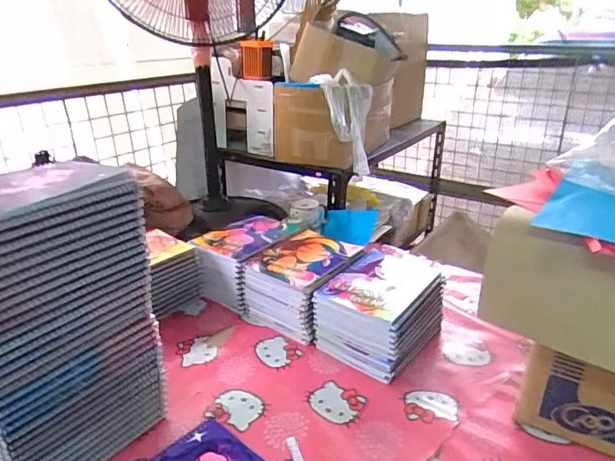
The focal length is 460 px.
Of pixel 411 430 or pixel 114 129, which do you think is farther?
pixel 114 129

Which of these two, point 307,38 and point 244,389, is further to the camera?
point 307,38

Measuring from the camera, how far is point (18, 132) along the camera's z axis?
1042 mm

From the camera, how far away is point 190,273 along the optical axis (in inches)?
37.46

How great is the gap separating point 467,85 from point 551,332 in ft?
5.139

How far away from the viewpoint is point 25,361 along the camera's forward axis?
0.496m

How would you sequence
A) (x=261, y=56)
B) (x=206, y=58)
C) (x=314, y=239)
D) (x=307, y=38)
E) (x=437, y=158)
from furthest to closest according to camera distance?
(x=437, y=158) > (x=261, y=56) > (x=307, y=38) > (x=206, y=58) > (x=314, y=239)

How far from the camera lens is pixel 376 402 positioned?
0.701m

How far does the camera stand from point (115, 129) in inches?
49.48

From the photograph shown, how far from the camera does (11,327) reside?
477 mm

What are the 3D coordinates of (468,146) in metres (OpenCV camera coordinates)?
(0.650, -0.341, 1.867)

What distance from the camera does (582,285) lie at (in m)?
0.532

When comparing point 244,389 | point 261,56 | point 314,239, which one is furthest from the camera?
point 261,56

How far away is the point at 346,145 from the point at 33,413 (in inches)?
35.35

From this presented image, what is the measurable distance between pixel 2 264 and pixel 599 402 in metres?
0.705

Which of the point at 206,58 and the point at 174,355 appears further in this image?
the point at 206,58

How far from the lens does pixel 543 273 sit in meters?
0.551

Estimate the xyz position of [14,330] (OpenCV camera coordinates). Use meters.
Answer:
(-0.304, 0.103, 0.479)

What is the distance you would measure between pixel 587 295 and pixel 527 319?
0.240ft

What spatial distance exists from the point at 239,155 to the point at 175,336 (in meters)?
0.681

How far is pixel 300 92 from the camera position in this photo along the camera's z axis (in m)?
1.199

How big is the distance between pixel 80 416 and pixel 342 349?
40.2 centimetres

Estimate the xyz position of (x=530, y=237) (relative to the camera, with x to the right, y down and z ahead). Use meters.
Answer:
(0.262, 0.009, 0.544)
